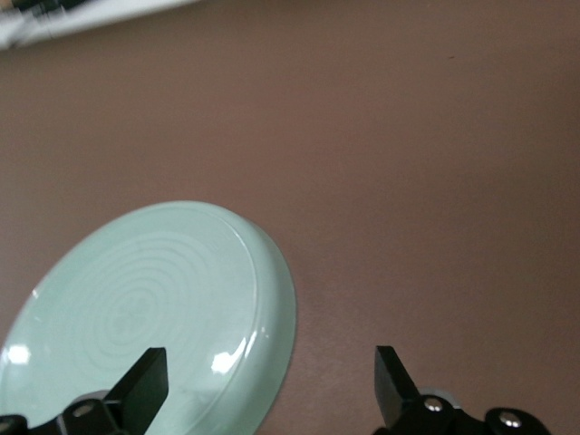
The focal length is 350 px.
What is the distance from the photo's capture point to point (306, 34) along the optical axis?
371mm

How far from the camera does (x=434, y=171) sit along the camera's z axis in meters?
0.23

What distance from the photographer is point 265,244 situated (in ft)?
0.71

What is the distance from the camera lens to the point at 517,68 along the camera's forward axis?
26.6 cm

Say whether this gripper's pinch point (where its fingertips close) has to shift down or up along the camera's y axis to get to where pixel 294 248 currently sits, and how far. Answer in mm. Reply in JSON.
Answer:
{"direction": "up", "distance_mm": 45}

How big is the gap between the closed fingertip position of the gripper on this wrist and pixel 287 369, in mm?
26

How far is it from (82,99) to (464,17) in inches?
16.53

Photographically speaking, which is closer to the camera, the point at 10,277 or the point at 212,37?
the point at 10,277

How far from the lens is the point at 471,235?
0.653 ft

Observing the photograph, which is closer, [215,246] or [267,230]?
[215,246]

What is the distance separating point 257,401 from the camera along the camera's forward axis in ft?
0.57

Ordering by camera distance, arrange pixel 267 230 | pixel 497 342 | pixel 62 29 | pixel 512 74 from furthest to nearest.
pixel 62 29 > pixel 512 74 > pixel 267 230 > pixel 497 342

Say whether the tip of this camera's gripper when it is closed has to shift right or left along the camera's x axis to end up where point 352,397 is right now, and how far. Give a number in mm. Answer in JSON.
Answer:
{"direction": "right", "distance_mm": 39}

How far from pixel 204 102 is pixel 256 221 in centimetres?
16.5

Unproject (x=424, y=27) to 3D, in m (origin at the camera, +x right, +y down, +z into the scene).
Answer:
(0.123, -0.181, 0.326)

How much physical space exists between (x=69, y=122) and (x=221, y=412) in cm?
36.8

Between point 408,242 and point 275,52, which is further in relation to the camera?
point 275,52

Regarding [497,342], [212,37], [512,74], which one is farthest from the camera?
[212,37]

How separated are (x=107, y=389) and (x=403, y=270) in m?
0.17

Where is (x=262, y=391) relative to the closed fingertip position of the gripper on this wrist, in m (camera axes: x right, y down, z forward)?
(-0.005, 0.022, 0.010)

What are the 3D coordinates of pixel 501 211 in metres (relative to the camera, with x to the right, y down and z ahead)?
(0.121, -0.006, 0.203)

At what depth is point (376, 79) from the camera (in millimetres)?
300

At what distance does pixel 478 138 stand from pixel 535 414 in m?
0.17

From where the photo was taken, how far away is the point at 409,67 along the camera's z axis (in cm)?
29.9

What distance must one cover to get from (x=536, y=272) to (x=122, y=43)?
0.54 meters

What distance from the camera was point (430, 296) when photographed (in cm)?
18.6

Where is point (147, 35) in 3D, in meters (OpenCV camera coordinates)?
(-0.198, -0.252, 0.473)
